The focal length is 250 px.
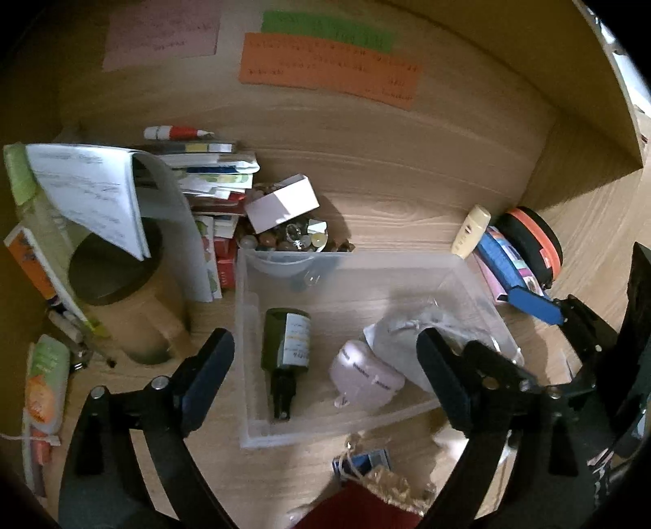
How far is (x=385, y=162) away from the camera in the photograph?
308 mm

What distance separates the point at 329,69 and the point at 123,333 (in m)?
0.317

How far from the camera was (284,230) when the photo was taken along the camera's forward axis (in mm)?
262

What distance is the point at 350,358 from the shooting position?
17.6cm

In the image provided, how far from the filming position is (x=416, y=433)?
0.187 metres

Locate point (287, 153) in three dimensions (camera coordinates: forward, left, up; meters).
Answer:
(0.275, 0.046, 0.131)

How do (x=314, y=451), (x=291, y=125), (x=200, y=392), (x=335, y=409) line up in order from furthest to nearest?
(x=291, y=125), (x=335, y=409), (x=314, y=451), (x=200, y=392)

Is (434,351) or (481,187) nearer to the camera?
(434,351)

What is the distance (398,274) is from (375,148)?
16.1cm

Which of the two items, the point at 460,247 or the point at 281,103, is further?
the point at 460,247

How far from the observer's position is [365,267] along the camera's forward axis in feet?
0.863

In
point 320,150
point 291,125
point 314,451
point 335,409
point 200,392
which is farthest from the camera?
point 320,150

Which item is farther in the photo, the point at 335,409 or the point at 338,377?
the point at 335,409

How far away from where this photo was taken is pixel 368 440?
0.590 ft

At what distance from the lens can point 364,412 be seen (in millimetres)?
199

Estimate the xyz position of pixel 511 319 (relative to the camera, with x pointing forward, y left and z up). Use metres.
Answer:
(0.320, -0.302, -0.091)

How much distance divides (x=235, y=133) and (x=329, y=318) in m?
0.236

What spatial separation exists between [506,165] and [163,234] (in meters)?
0.509

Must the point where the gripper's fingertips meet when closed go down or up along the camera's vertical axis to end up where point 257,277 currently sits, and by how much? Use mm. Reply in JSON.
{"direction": "up", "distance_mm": 21}

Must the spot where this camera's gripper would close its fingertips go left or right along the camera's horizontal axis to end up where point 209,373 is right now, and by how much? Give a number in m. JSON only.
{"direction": "left", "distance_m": 0.043}

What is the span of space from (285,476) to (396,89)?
0.409 metres

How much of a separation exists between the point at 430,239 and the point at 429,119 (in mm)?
218

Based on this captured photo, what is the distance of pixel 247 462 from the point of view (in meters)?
0.148

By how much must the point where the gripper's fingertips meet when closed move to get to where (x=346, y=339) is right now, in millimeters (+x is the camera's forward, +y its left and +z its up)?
(125, -22, -46)

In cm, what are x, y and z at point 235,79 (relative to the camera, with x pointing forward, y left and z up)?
(20.0, 9.6, 19.5)

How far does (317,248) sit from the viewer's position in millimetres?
281

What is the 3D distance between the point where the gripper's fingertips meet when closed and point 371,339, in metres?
0.069
